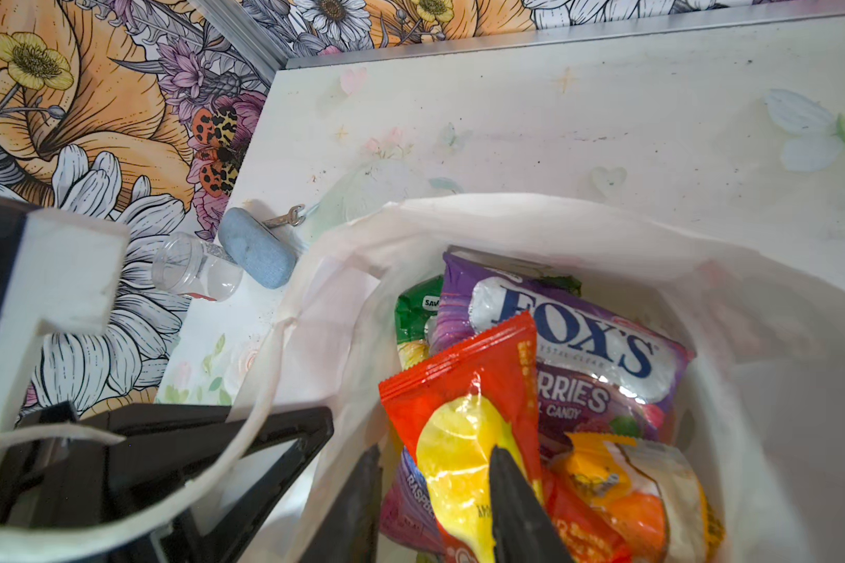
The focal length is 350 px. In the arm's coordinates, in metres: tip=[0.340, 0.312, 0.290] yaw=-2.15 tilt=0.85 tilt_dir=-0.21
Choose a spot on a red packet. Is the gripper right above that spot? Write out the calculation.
Red packet: pixel (462, 401)
Going straight down, the gripper lands at: (479, 443)
Gap right in the image: about -0.007 m
Gap up in the image: about 0.014 m
Image right, in the arm's axes = (cos(yaw), sin(yaw)) = (cos(-2.15), sin(-2.15)) = (-0.547, -0.837)
Image up, in the arm's axes = (-sin(yaw), cos(yaw)) = (0.837, -0.547)
Move = gap right * image right + gap up * image up = -0.007 * (-0.547, -0.837) + 0.014 * (0.837, -0.547) = (0.016, -0.002) m
New position = tip + move = (0.340, 0.312) + (0.016, -0.002) = (0.356, 0.310) m
Distance to move = sqrt(0.016^2 + (-0.002)^2) = 0.016 m
Lined up (within 0.02 m)? 0.016 < 0.02, so yes
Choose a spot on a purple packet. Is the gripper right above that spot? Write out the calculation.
Purple packet: pixel (611, 369)
Going straight down, the gripper lands at: (479, 443)
Gap right in the image: about 0.053 m
Gap up in the image: about 0.026 m
Image right, in the arm's axes = (cos(yaw), sin(yaw)) = (cos(-2.15), sin(-2.15)) = (-0.547, -0.837)
Image up, in the arm's axes = (-sin(yaw), cos(yaw)) = (0.837, -0.547)
Move = gap right * image right + gap up * image up = 0.053 * (-0.547, -0.837) + 0.026 * (0.837, -0.547) = (-0.007, -0.059) m
New position = tip + move = (0.340, 0.312) + (-0.007, -0.059) = (0.333, 0.253) m
Distance to move = sqrt((-0.007)^2 + (-0.059)^2) = 0.059 m
Lined up (within 0.02 m)? 0.059 >= 0.02, so no
